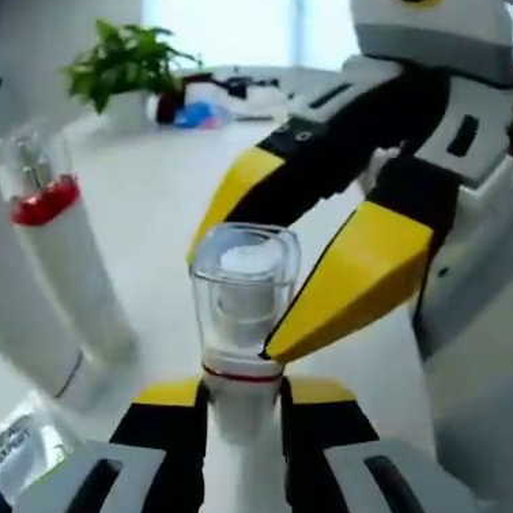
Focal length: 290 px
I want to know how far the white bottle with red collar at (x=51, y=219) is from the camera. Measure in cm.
12.3 centimeters
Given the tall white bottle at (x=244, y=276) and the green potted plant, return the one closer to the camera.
the tall white bottle
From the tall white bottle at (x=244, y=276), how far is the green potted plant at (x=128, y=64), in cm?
78.5 centimeters
